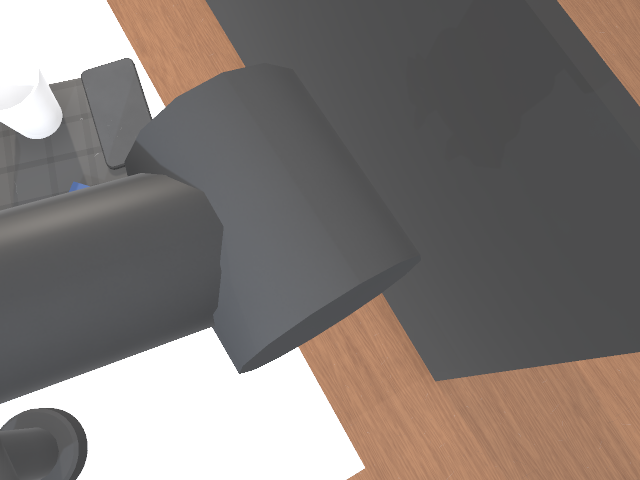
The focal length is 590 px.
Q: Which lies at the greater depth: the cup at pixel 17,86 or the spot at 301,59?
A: the spot at 301,59
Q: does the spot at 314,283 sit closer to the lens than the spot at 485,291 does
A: yes
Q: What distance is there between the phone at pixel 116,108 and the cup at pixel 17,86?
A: 124 mm
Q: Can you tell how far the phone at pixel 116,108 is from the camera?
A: 777 mm
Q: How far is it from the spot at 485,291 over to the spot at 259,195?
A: 652 mm
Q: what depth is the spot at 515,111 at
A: 501 mm
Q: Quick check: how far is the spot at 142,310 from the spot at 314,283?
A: 51 mm
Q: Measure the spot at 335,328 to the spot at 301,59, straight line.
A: 635 mm
